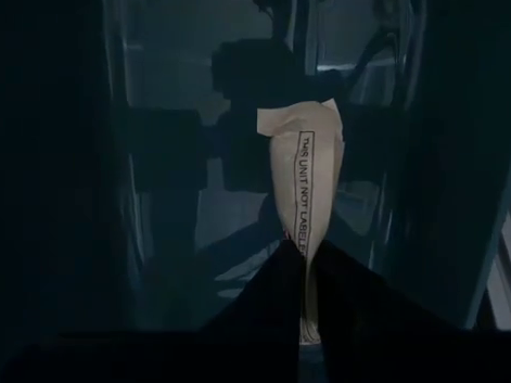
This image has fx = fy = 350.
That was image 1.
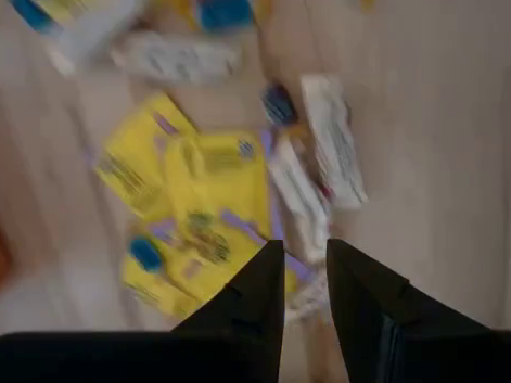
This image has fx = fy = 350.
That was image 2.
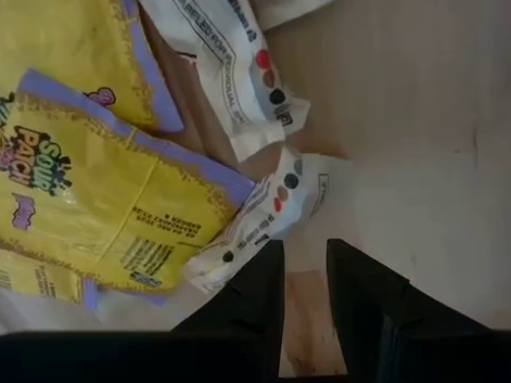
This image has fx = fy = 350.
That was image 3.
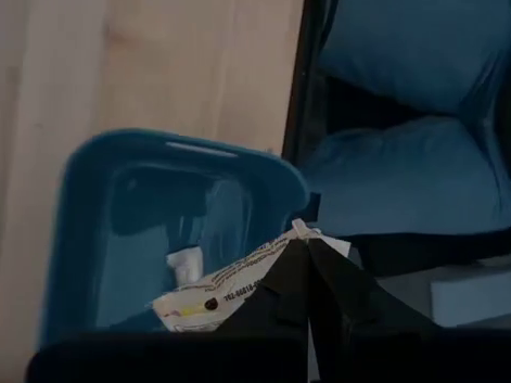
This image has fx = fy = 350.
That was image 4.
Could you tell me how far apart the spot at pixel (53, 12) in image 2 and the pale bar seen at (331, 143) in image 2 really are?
19.3 cm.

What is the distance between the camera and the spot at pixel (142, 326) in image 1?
16.2 cm.

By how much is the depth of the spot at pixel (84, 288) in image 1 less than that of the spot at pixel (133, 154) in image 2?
11.7 cm.

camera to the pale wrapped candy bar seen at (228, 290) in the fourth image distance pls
12.0 cm.

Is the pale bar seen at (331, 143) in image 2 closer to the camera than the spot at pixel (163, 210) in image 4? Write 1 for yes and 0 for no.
1

